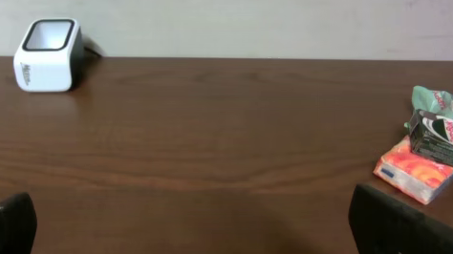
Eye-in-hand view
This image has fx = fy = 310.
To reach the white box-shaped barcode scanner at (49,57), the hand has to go left.
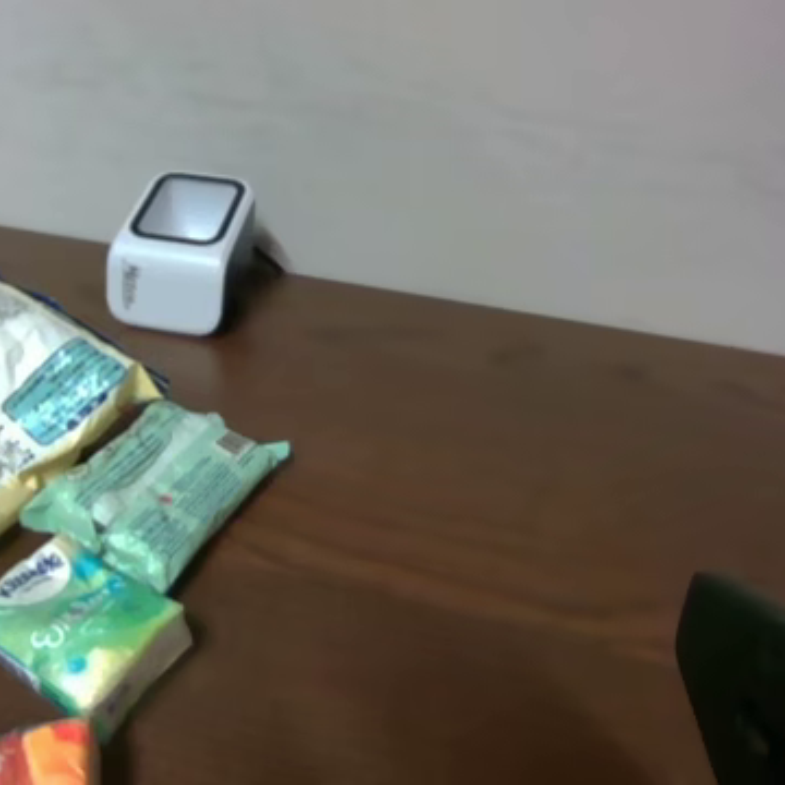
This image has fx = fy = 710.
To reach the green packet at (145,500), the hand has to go left.
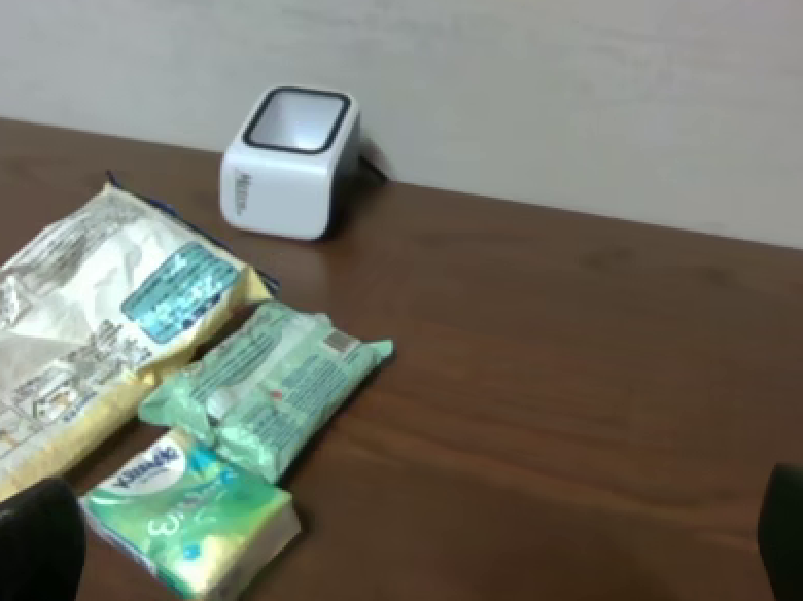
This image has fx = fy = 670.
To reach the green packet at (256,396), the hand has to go left.
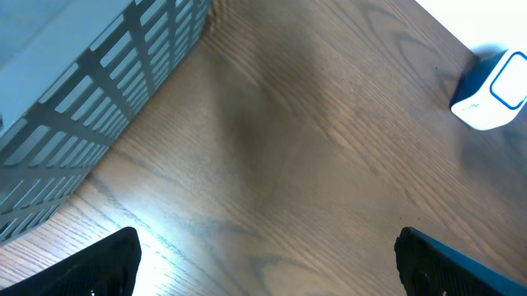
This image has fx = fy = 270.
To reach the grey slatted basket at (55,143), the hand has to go left.
